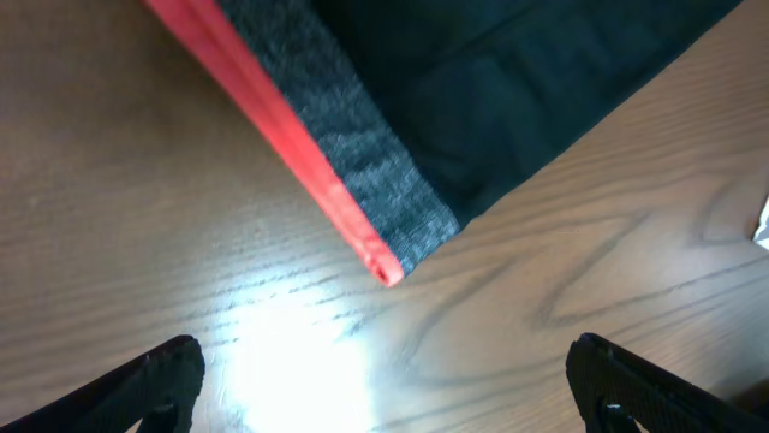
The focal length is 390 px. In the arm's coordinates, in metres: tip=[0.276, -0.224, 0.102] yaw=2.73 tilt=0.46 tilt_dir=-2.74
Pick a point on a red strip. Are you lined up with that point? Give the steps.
Red strip: pixel (196, 22)
Where the gripper would land: (315, 257)
Offset right in the image ≈ -0.049 m
Offset up in the image ≈ 0.104 m
Image right, in the arm's axes = (cos(yaw), sin(yaw)) = (cos(2.73), sin(2.73)) = (-0.916, 0.400)
Image up, in the arm's axes = (-sin(yaw), cos(yaw)) = (-0.400, -0.916)
Move = offset right × image right + offset up × image up = -0.049 × (-0.916, 0.400) + 0.104 × (-0.400, -0.916) = (0.003, -0.115) m
Goal = tip + move = (0.276, -0.224) + (0.003, -0.115) = (0.279, -0.339) m
Length of the move = √(0.003² + (-0.115)²) = 0.115 m
Lined up (within 0.02 m)? 0.115 ≥ 0.02, so no
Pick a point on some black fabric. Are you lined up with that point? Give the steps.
Black fabric: pixel (495, 76)
Where the gripper would land: (315, 257)
Offset right in the image ≈ 0.098 m
Offset up in the image ≈ 0.095 m
Image right, in the arm's axes = (cos(yaw), sin(yaw)) = (cos(2.73), sin(2.73)) = (-0.916, 0.400)
Image up, in the arm's axes = (-sin(yaw), cos(yaw)) = (-0.400, -0.916)
Move = offset right × image right + offset up × image up = 0.098 × (-0.916, 0.400) + 0.095 × (-0.400, -0.916) = (-0.128, -0.048) m
Goal = tip + move = (0.276, -0.224) + (-0.128, -0.048) = (0.148, -0.272) m
Length of the move = √((-0.128)² + (-0.048)²) = 0.137 m
Lined up (within 0.02 m)? 0.137 ≥ 0.02, so no
